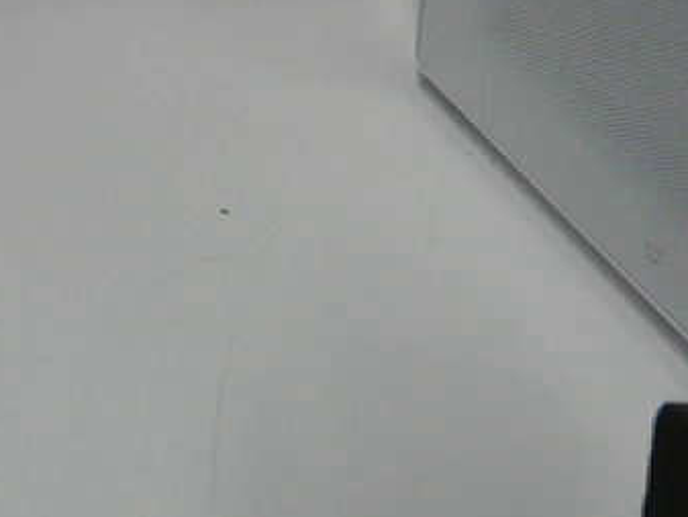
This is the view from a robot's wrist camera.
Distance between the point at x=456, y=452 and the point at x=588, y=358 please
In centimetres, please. 7.5 cm
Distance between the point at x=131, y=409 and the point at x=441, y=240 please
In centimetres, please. 16.5 cm
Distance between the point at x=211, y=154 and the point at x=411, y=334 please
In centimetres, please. 15.1 cm
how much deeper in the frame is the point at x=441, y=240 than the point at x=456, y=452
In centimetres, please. 7.4 cm
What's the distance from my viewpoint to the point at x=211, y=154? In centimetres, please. 51.8 cm
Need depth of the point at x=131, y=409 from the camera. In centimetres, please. 41.7 cm
